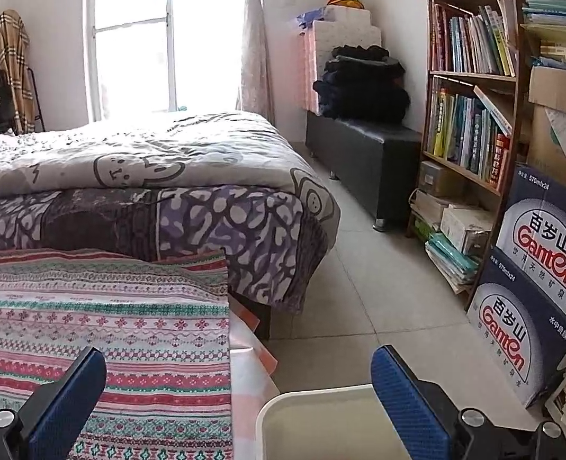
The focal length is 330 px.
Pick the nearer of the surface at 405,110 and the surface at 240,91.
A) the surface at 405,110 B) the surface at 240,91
A

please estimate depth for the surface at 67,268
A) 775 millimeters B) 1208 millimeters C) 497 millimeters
C

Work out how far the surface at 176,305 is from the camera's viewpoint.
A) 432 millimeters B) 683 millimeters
A

